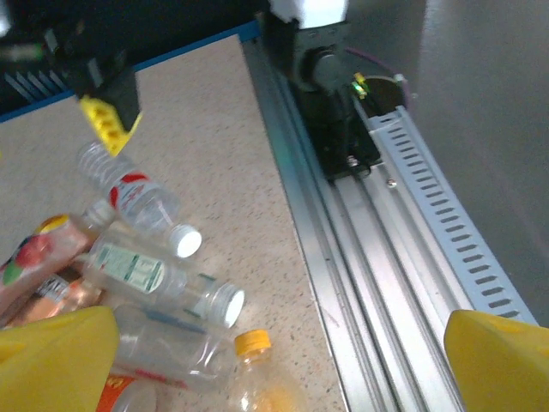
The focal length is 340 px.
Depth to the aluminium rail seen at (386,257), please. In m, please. 0.331 m from the camera.
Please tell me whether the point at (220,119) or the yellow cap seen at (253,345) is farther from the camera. The point at (220,119) sits farther back.
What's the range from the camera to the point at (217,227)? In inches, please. 15.7 in from the camera.
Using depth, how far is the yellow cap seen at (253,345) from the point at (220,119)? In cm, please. Best guess: 33.2 cm.
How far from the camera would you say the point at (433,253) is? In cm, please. The depth is 32.2 cm.
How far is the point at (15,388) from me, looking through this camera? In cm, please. Estimated at 6.0 cm.
